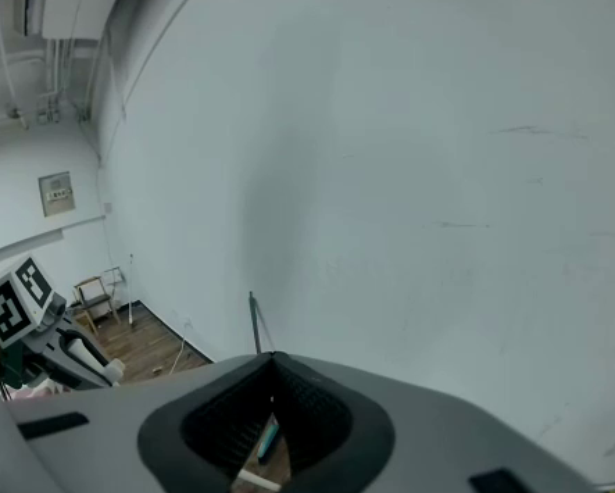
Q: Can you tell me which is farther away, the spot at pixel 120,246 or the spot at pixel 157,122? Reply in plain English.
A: The farther one is the spot at pixel 120,246.
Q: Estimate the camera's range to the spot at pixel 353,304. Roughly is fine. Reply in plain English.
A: Looks like 0.6 meters.
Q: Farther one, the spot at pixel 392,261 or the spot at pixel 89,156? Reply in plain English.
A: The spot at pixel 89,156, it's more distant.
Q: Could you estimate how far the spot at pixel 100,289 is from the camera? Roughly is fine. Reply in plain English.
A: Roughly 2.0 meters from the viewpoint.
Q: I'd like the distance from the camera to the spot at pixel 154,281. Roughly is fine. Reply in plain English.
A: Roughly 1.5 meters from the viewpoint.
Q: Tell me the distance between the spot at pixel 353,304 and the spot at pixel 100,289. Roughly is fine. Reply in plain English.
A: Around 3.2 meters, point to point.
